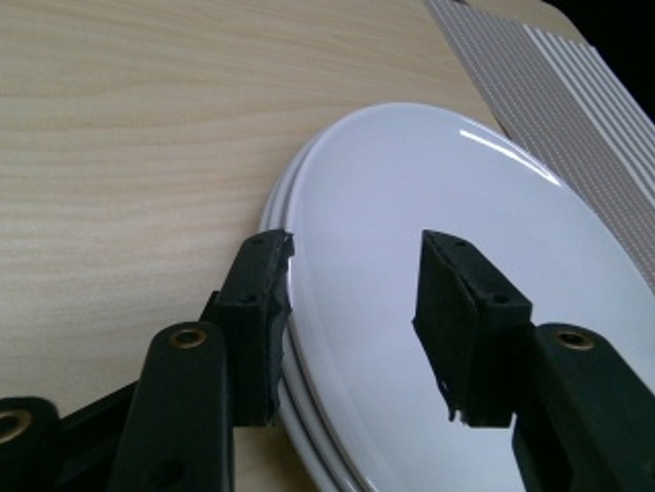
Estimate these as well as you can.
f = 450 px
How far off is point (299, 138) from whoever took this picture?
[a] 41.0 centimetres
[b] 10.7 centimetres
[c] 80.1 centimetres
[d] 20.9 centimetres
d
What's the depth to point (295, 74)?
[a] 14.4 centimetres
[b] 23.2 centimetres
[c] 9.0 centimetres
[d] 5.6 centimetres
b
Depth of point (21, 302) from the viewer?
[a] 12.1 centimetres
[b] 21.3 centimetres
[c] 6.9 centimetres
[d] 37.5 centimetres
a
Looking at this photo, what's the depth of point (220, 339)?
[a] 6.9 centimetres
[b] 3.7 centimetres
a
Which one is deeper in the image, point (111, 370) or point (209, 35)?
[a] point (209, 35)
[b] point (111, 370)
a
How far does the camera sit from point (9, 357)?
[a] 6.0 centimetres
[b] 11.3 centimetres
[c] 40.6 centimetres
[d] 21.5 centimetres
b
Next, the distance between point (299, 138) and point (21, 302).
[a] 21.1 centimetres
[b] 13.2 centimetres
b
